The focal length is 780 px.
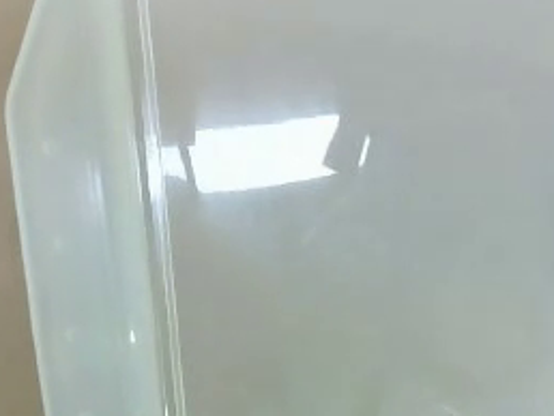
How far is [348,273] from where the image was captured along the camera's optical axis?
0.175 metres

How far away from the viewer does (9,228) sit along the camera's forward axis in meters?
0.171

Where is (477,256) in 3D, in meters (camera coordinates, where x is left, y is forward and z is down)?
(-0.048, 0.182, 0.010)

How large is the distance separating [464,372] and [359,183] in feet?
0.177

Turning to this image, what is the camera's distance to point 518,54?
0.587ft

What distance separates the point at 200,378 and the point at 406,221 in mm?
59

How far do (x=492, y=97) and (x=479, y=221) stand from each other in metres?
0.029

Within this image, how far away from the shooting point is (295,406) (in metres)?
0.176

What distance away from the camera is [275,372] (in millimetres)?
175

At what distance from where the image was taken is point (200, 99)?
164mm

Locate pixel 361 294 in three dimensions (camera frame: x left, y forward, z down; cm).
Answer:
(-1.9, 17.6, 1.9)

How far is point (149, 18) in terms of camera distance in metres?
0.161

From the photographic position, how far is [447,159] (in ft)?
0.582

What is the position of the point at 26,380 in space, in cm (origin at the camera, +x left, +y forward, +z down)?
(6.0, 17.6, 4.1)

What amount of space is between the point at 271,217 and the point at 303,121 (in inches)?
0.87

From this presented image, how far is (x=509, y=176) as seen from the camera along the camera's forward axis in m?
0.181

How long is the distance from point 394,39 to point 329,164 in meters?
0.032

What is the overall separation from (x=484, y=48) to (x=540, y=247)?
0.163 feet
